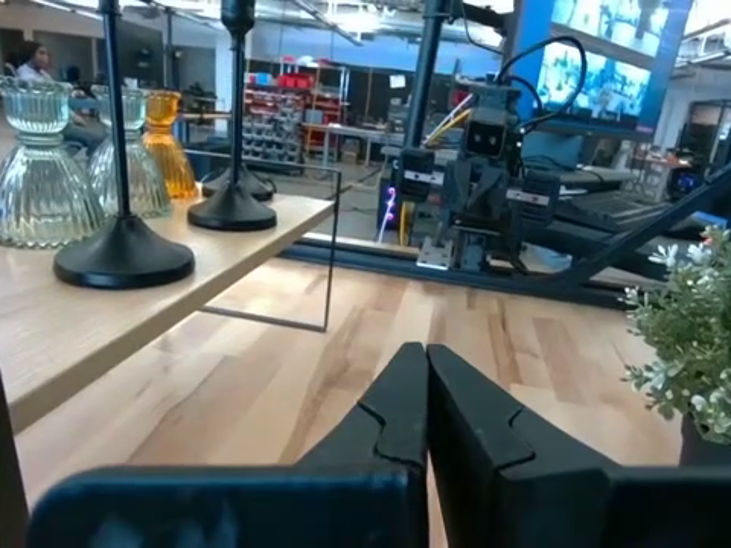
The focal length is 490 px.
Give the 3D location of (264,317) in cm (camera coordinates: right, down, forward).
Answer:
(-11.5, 5.0, 56.8)

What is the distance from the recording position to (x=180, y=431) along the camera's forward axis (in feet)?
1.21

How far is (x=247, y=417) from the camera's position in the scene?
0.40m

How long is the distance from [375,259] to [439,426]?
0.71 meters

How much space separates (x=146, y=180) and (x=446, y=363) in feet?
1.20

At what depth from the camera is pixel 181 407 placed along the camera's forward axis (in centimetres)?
39.4

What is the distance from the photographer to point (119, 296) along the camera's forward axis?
0.808ft

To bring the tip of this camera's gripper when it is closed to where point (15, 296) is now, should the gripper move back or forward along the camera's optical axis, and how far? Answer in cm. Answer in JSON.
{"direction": "forward", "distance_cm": 12.3}

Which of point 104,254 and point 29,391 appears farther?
point 104,254

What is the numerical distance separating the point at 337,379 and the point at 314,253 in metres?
0.34

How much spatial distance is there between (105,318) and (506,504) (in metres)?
0.21

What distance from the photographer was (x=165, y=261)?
0.28 m

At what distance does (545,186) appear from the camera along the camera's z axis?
75.7 centimetres

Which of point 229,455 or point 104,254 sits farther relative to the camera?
point 229,455

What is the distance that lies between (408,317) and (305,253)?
0.753 ft

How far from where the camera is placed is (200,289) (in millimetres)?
273

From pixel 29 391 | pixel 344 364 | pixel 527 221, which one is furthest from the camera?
pixel 527 221

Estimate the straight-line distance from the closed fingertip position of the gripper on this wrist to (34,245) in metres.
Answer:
0.28

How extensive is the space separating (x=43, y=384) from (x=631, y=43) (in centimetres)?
183.6

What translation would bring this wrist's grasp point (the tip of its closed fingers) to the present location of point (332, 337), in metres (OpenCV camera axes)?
(-0.049, 0.050, 0.435)

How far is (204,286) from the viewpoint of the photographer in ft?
0.91

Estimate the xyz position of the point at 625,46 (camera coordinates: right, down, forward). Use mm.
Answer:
(815, -715, 1516)

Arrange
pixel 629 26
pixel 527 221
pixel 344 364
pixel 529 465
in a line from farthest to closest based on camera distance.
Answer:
pixel 629 26
pixel 527 221
pixel 344 364
pixel 529 465

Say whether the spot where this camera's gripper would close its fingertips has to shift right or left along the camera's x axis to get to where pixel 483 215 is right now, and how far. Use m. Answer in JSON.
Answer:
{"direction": "right", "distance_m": 0.170}

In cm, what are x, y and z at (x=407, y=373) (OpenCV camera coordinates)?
(0.8, 1.8, 8.8)

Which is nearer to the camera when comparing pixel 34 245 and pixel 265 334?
pixel 34 245

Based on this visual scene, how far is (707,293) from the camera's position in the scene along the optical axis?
10.45 inches
